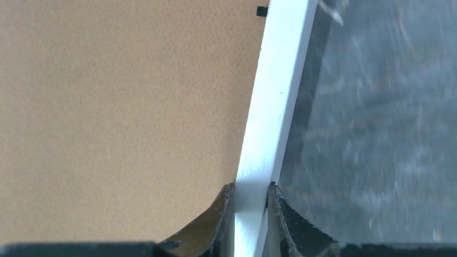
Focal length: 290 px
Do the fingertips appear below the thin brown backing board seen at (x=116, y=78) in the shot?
yes

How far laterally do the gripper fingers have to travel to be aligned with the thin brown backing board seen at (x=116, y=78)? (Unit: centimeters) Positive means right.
-8.1

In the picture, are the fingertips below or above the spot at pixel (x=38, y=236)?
above

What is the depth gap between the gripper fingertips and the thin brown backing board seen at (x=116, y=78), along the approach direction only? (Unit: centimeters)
6.2

